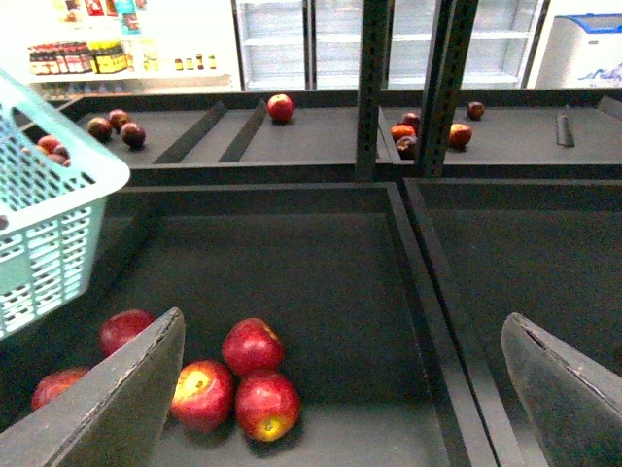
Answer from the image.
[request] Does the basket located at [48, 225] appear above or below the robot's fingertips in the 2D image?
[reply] In the 2D image, the basket located at [48, 225] is above the robot's fingertips.
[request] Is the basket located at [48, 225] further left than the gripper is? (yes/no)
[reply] Yes.
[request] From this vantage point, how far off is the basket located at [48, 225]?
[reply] 390 mm, roughly.
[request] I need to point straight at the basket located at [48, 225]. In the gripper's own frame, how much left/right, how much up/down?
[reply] It's 276 mm left and 114 mm down.
